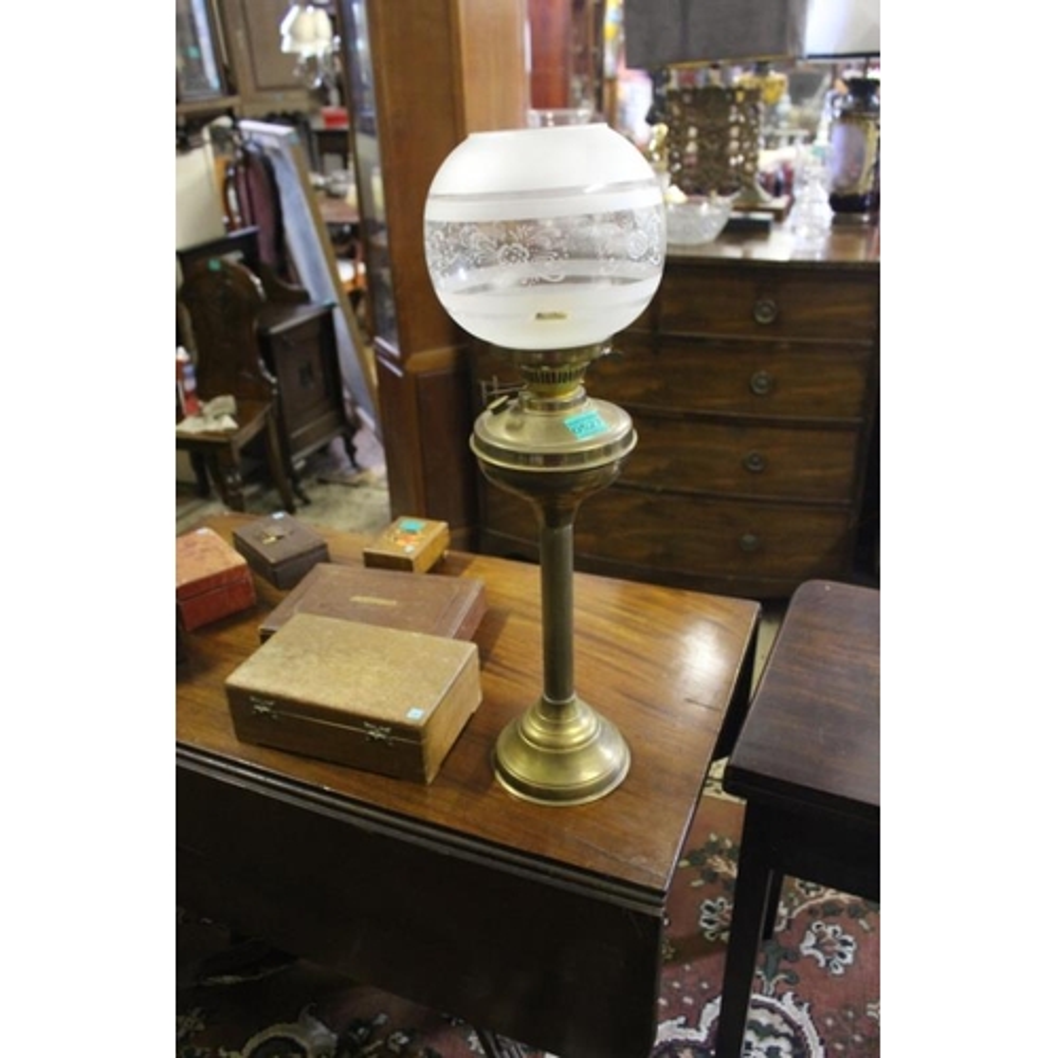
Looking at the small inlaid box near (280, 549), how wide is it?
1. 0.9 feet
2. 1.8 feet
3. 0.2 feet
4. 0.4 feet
4. 0.4 feet
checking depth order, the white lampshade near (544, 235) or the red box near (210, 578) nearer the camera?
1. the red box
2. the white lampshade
2. the white lampshade
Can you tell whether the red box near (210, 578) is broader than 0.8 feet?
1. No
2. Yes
1. No
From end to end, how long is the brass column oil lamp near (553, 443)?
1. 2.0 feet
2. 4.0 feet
1. 2.0 feet
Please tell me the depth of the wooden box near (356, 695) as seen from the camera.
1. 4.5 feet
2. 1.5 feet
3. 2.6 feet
1. 4.5 feet
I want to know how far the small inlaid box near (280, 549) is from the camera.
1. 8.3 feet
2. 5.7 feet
2. 5.7 feet
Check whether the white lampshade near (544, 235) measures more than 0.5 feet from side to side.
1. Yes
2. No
1. Yes
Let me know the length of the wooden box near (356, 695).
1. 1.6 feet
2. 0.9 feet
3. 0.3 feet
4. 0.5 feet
2. 0.9 feet
